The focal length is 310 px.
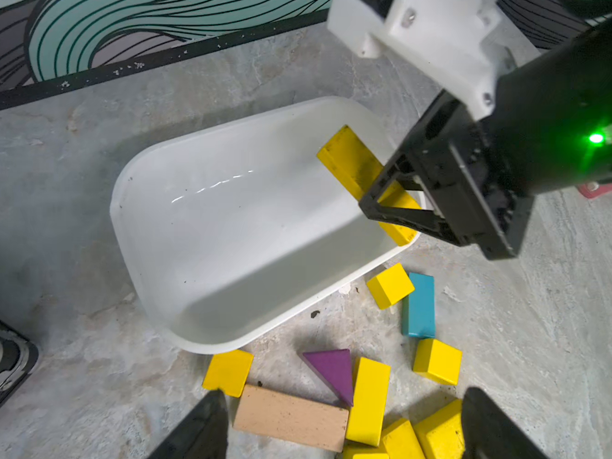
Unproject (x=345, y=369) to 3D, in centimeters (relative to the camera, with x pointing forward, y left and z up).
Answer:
(25.7, -3.4, -10.9)

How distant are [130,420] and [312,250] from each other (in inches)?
7.44

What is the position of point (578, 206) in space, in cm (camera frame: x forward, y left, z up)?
(39.2, -38.9, 3.1)

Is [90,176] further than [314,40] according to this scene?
No

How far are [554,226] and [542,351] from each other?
159mm

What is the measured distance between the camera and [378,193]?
200 mm

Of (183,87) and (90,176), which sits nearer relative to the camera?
(90,176)

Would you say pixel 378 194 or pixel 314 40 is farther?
pixel 314 40

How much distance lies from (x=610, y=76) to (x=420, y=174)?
7.5 cm

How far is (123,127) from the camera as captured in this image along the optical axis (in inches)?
13.26

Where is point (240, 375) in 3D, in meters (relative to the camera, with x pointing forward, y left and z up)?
(0.246, 0.048, -0.104)

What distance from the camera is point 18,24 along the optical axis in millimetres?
320

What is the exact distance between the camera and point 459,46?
4.95 inches

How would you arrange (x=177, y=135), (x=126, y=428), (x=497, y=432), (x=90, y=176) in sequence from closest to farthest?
(x=497, y=432) < (x=126, y=428) < (x=90, y=176) < (x=177, y=135)

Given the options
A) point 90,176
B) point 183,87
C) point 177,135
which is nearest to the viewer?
point 90,176

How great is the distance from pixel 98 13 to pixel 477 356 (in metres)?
0.513

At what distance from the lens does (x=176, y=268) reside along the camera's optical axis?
11.41 inches

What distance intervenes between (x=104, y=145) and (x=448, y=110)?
1.055ft

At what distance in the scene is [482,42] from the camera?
127 mm

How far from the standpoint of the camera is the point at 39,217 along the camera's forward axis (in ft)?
0.973

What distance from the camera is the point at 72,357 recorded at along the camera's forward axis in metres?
0.264

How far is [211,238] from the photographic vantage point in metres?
0.305

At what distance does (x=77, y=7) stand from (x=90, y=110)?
94 millimetres
